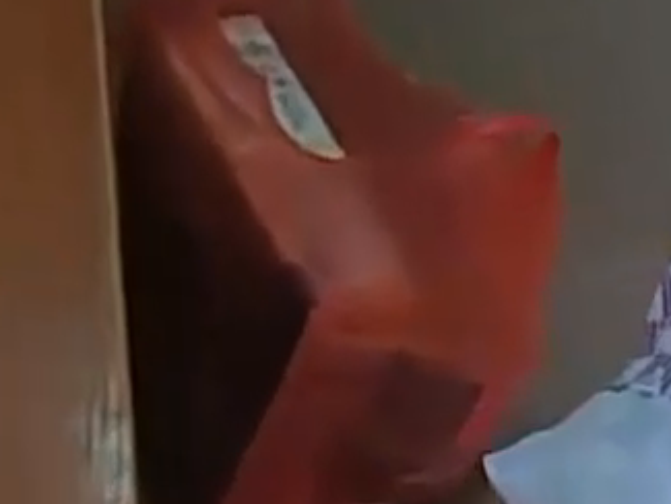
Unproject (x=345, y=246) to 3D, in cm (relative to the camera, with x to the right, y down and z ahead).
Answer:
(0.6, -0.3, 86.7)

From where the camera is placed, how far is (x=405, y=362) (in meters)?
0.93

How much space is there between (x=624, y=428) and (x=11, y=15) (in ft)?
1.07

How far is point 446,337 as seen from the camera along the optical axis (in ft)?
3.07

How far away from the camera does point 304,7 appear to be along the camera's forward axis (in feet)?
3.77

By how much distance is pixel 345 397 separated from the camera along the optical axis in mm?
947

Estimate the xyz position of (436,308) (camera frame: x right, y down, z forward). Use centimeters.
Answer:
(6.5, 3.6, 91.5)

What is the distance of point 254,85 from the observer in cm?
88.9

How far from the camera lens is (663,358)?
32.3 centimetres

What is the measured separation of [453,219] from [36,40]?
0.35 meters

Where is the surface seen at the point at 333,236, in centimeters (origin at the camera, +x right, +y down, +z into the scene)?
(-0.1, -0.9, 86.4)

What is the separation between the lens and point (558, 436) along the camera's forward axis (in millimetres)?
316

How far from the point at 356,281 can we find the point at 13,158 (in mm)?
382

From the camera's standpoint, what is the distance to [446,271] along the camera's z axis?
35.19 inches

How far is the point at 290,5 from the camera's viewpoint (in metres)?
1.13

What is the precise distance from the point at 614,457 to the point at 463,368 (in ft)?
2.15
